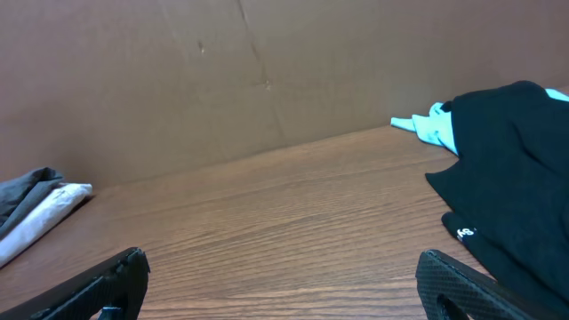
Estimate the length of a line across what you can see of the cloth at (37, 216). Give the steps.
Physical size ≈ 5.2 cm
Edges: (31, 210), (48, 229)
Size in pixels = √((48 - 31)² + (229 - 210)²) = 25 px
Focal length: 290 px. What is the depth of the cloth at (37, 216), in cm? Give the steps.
Depth = focal length × physical size / size in pixels = 290 × 5.2 / 25 = 60.3 cm
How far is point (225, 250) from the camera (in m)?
0.398
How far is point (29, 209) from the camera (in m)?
0.591
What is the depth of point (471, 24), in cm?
51.5
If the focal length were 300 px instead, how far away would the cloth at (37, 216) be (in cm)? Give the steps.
Depth = focal length × physical size / size in pixels = 300 × 5.2 / 25 = 62.4 cm
